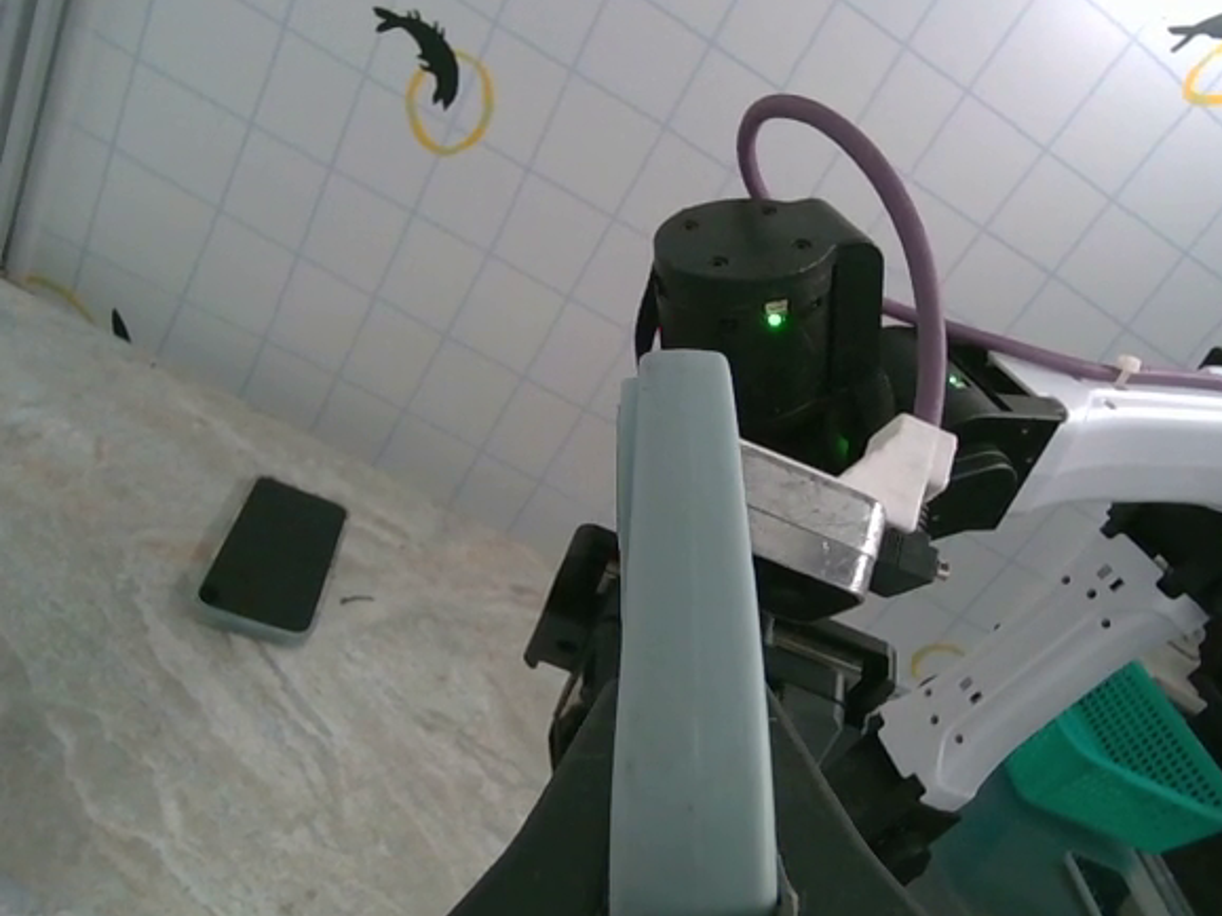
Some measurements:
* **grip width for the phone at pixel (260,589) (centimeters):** 6.7
